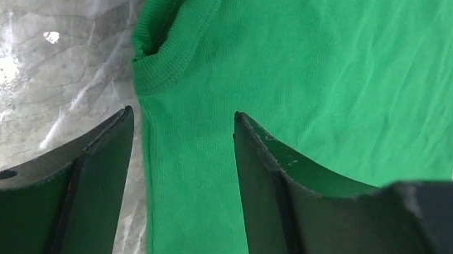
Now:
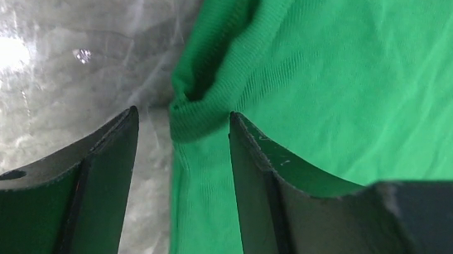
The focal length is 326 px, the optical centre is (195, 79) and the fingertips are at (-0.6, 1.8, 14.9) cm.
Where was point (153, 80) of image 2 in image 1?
[115, 56]
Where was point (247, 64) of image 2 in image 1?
[197, 26]
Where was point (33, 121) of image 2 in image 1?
[13, 96]
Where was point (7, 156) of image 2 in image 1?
out of view
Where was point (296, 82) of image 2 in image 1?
[245, 46]
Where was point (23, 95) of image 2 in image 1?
[3, 74]
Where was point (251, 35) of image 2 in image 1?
[198, 1]
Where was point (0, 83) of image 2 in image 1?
out of view
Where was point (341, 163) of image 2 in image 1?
[298, 124]
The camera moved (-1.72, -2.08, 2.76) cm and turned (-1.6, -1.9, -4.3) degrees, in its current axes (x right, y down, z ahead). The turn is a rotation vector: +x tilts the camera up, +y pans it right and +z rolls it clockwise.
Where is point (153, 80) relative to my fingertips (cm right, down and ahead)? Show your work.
Same point in image 1: (115, 56)
Lens distortion: small
Without the rotation = (115, 56) rotated by (1.6, 1.9, 4.3) degrees = (128, 42)
Shift in y = 42 - 80 = -38 px
Pixels from centre = 42 - 79 = -37 px
Depth = (focal length * move down - pixels from centre * move ahead) / shift = (326 * (-2.08) - (-37) * 2.76) / (-38) = (-678.08 - (-102.12)) / (-38) = -575.96 / (-38) = 15.2 cm
Right of the camera = (x - centre x) * depth / focal length = (153 - 195) * 15.2 / 326 = -2.0 cm
Down from the camera = (y - centre y) * depth / focal length = (80 - 79) * 15.2 / 326 = 0.0 cm
From the fingertips = (right, down, depth) - fingertips = (-2.0, 0.0, 15.2) - (-0.6, 1.8, 14.9) = (-1.4, -1.8, 0.3) cm
Is that point where the fingertips would close? maybe
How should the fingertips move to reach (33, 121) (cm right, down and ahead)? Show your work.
Same point in image 1: (13, 96)
Lens distortion: small
Without the rotation = (13, 96) rotated by (1.6, 1.9, 4.3) degrees = (27, 74)
Shift in y = 74 - 121 = -47 px
Pixels from centre = 74 - 79 = -5 px
Depth = (focal length * move down - pixels from centre * move ahead) / shift = (326 * (-2.08) - (-5) * 2.76) / (-47) = (-678.08 - (-13.8)) / (-47) = -664.28 / (-47) = 14.1 cm
Right of the camera = (x - centre x) * depth / focal length = (33 - 195) * 14.1 / 326 = -7.0 cm
Down from the camera = (y - centre y) * depth / focal length = (121 - 79) * 14.1 / 326 = 1.8 cm
From the fingertips = (right, down, depth) - fingertips = (-7.0, 1.8, 14.1) - (-0.6, 1.8, 14.9) = (-6.4, 0.0, -0.8) cm
Is that point where the fingertips would close? no
